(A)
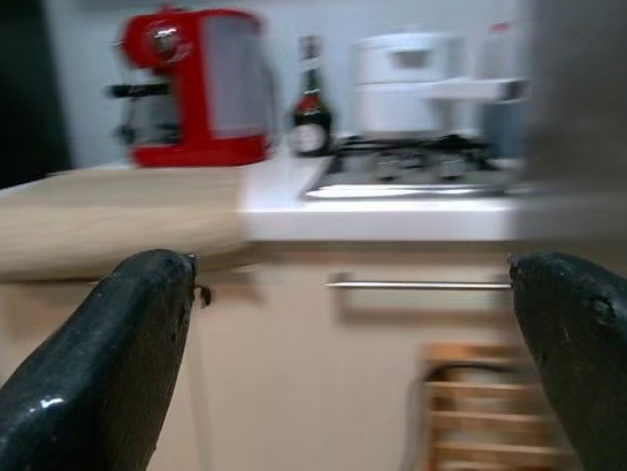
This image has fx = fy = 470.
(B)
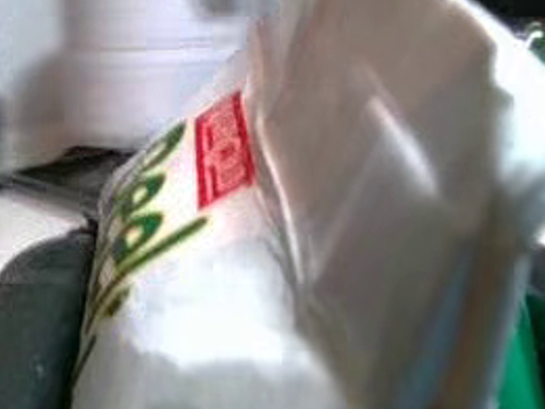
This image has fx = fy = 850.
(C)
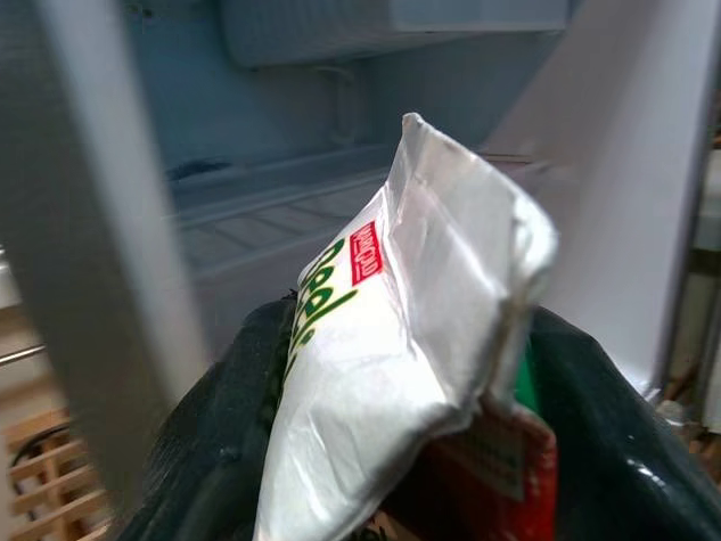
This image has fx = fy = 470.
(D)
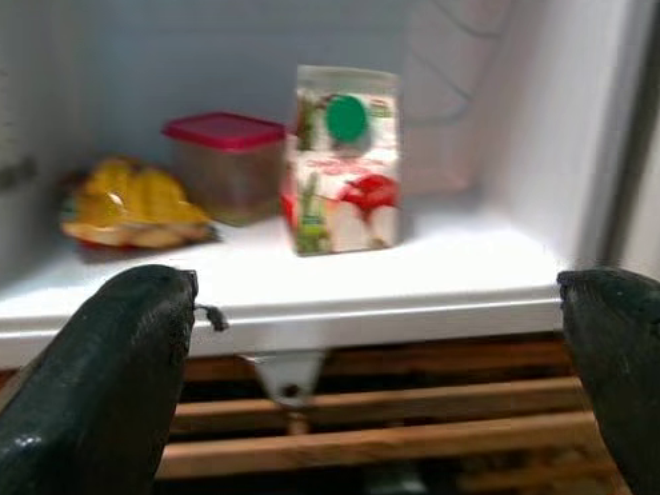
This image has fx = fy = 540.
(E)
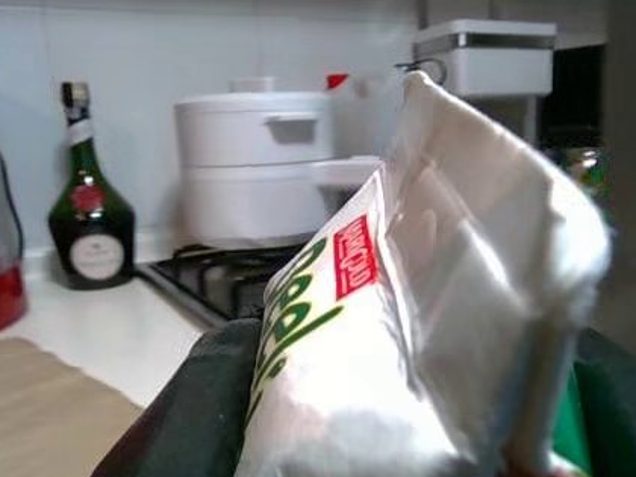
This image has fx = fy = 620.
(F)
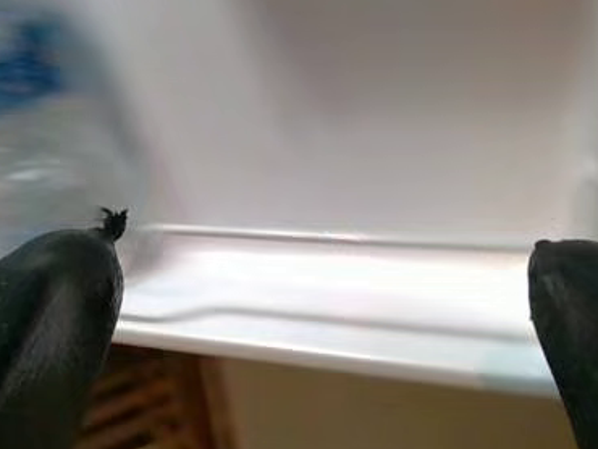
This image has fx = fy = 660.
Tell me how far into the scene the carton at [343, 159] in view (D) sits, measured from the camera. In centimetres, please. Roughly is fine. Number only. 34
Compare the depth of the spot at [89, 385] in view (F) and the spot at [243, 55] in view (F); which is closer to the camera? spot at [89, 385] in view (F)
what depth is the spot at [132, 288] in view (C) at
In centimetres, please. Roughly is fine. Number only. 10
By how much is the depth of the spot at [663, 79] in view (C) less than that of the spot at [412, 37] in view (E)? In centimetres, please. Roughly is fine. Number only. 71
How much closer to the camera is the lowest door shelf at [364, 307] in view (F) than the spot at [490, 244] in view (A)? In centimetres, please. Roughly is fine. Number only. 22
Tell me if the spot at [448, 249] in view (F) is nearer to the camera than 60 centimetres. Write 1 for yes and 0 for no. 1
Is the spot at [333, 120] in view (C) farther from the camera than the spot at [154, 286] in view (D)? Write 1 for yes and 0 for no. 1
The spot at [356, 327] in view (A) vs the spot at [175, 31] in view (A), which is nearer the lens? spot at [356, 327] in view (A)
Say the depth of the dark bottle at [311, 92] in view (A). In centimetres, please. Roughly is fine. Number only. 92
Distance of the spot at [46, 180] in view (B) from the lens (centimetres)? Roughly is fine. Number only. 80
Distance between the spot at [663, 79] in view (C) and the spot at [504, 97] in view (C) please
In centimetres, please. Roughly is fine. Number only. 13
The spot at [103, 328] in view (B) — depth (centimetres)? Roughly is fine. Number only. 7
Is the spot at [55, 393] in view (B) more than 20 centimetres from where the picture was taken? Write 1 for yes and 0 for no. 0
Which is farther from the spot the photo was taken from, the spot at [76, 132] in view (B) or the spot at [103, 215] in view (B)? spot at [76, 132] in view (B)
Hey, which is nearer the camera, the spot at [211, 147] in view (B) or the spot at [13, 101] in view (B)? spot at [211, 147] in view (B)
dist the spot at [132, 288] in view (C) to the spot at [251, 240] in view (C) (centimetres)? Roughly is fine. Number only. 21
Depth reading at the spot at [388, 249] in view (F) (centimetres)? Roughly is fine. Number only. 31
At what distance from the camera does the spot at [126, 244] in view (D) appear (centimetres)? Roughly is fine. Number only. 35
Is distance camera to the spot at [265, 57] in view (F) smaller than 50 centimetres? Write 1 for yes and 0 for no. 1
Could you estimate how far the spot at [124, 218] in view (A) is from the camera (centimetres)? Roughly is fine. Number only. 52
